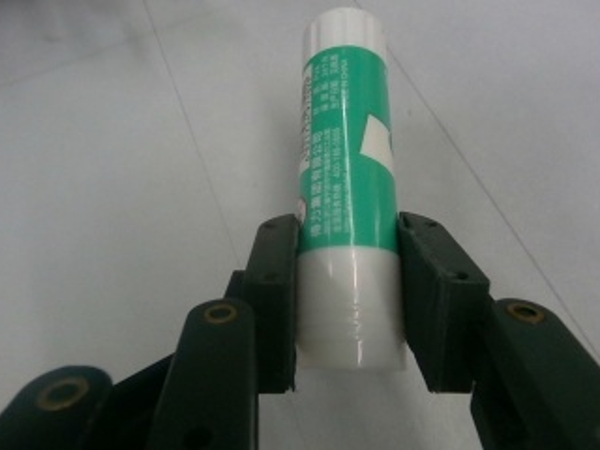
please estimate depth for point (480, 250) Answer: 5.4 in
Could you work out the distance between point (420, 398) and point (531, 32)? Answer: 6.2 in
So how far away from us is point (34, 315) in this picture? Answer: 5.7 in
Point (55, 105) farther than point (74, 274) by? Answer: 1.3 in
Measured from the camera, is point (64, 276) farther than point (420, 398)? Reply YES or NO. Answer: YES
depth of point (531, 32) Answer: 6.7 in
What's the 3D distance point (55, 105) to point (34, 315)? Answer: 3.7 in
